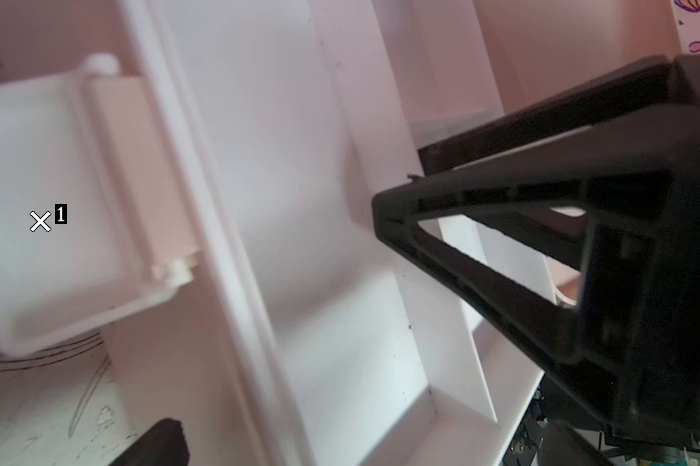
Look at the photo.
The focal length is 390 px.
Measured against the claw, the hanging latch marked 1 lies left.
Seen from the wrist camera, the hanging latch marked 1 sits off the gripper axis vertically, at 6 cm up.
